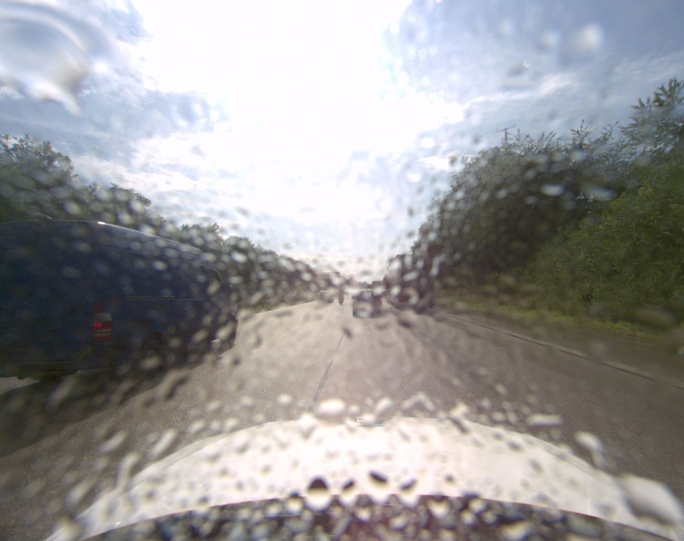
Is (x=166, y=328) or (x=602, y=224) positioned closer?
(x=166, y=328)

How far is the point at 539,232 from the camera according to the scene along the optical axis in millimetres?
32475

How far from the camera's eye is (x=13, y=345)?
441 centimetres

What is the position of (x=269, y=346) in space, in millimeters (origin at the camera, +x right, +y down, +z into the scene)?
(-2039, 2138, 9737)

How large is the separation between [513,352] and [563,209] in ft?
80.9

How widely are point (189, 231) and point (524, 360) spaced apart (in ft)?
265

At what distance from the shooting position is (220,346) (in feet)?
29.5

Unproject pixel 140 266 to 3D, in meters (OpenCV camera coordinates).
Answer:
(-3.43, -0.05, 6.09)

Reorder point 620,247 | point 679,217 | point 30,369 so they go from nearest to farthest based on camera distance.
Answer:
point 30,369 → point 679,217 → point 620,247

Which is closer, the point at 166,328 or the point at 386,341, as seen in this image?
the point at 166,328

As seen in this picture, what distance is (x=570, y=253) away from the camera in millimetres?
18690

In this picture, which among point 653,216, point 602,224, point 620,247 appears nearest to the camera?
point 653,216

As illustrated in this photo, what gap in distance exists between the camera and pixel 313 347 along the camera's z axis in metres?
9.19

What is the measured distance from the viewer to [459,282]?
43011 mm

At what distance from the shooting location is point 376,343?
952 cm

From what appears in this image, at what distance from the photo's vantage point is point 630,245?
1425 cm

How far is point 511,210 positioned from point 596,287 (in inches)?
581

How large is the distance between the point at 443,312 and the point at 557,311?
6.41 meters

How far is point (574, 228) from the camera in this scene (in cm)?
2310

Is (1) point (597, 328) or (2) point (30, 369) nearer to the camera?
(2) point (30, 369)

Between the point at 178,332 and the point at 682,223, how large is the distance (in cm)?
1723

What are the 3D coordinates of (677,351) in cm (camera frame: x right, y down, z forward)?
(843, 200, 795)

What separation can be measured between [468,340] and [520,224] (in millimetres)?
26128
